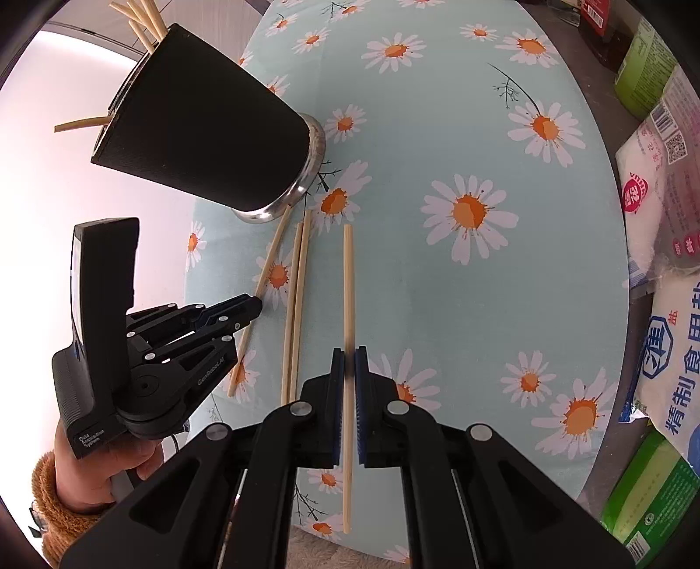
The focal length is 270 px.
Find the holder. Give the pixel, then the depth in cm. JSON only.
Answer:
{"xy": [197, 127], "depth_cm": 11.7}

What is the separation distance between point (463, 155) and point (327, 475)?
10.77 inches

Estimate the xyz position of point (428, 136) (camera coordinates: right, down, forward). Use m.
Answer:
(0.060, -0.114, 0.168)

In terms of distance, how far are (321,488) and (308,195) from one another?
257mm

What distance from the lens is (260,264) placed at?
0.752 feet

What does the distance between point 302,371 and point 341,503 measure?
131 millimetres

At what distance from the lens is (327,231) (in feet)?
0.657

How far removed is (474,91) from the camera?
0.150m

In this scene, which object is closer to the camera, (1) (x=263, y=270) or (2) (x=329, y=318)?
(2) (x=329, y=318)

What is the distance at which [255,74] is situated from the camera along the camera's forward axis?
0.265 metres

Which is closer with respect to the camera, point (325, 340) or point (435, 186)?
point (435, 186)

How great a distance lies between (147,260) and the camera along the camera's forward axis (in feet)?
3.486

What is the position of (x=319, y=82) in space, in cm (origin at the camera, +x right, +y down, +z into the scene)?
(-2.9, -21.5, 21.5)

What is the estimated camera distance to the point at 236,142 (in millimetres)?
145

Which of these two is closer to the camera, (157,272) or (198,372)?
(198,372)

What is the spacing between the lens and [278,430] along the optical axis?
6.9cm

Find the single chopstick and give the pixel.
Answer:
(347, 280)

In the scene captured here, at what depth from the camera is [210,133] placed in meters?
0.126

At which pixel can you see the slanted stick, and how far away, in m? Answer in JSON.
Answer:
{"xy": [269, 262], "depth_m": 0.223}

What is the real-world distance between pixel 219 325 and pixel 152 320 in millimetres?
63
